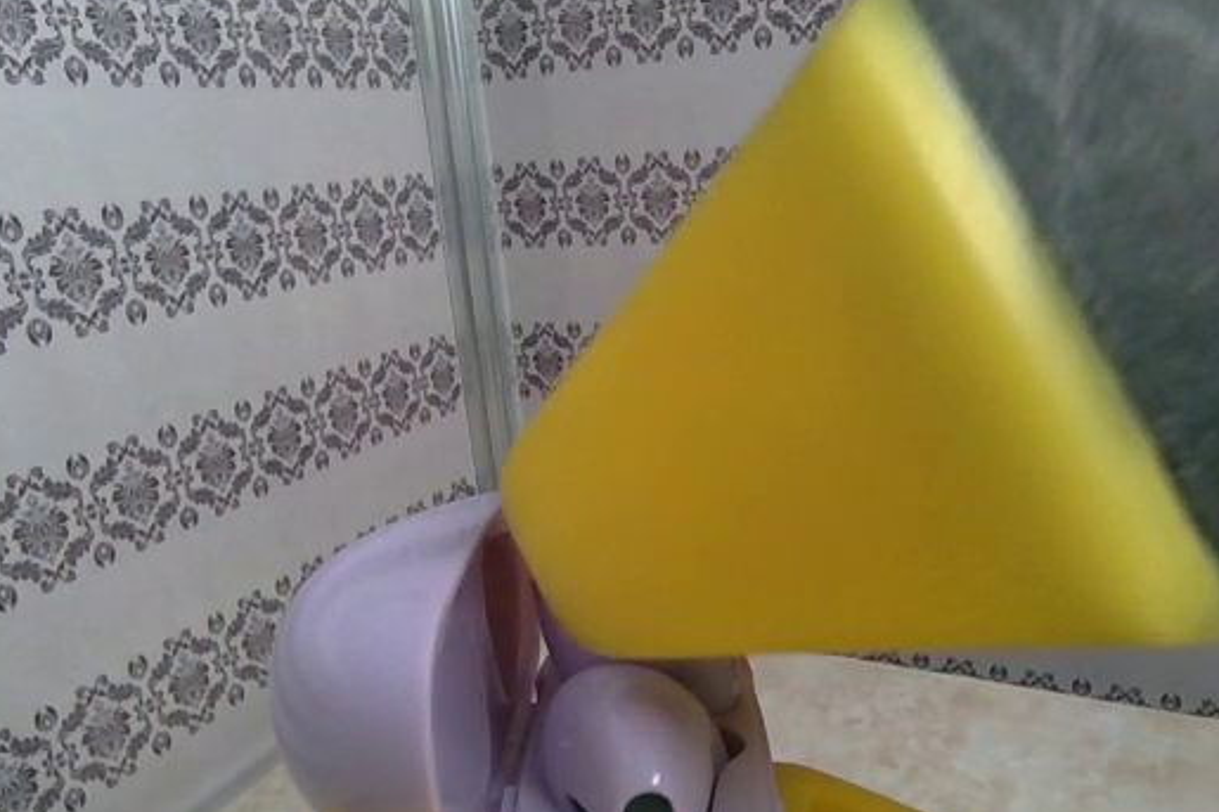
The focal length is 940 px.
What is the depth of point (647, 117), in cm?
70.9
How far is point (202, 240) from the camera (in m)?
0.594
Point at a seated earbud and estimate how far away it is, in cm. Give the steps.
Pixel: (635, 756)
Edge pixels: (540, 736), (713, 786)
Size in pixels = √((713 − 540)² + (786 − 736)²) = 180 px
True size ≈ 1.3 cm
Depth = focal length × true size / size in pixels = 940 × 1.3 / 180 = 6.8 cm
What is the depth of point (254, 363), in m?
0.638
